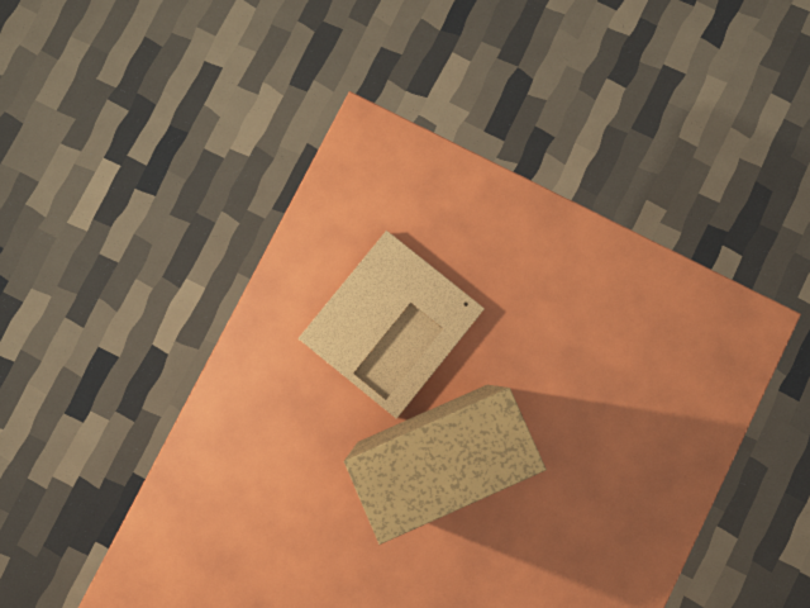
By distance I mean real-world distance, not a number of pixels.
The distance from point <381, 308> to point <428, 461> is 24.2 centimeters.
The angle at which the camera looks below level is 85°.
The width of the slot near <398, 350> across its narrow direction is 4.8 centimeters.
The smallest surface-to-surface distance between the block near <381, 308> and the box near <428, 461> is 0.7 centimeters.
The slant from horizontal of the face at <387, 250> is 0°.
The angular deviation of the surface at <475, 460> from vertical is 90°.
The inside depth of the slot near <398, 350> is 1.5 centimeters.
